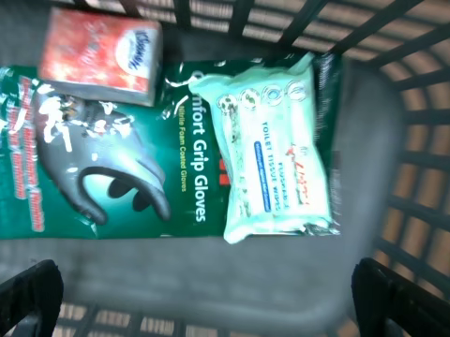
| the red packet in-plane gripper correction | left by 6.9 cm, up by 5.4 cm |
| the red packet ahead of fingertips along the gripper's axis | 14.1 cm |
